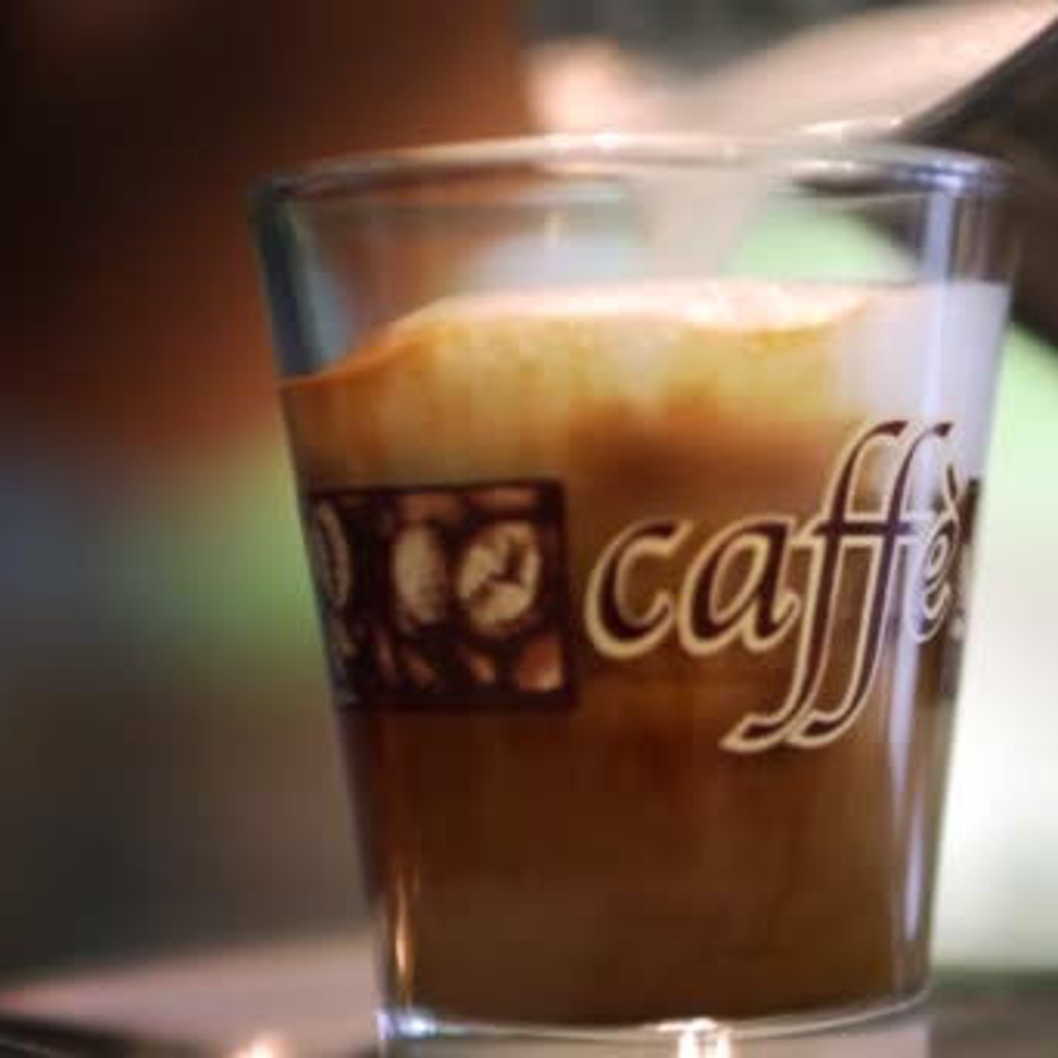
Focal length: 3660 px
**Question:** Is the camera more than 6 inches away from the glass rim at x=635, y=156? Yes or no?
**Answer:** Yes.

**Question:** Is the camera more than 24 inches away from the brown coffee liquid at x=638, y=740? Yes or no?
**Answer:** No.

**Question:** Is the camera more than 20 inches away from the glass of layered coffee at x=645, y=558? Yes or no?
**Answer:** No.

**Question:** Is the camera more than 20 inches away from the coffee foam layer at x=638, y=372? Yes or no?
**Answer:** No.

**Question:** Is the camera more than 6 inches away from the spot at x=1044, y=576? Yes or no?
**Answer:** Yes.

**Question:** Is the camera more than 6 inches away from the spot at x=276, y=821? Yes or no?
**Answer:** Yes.

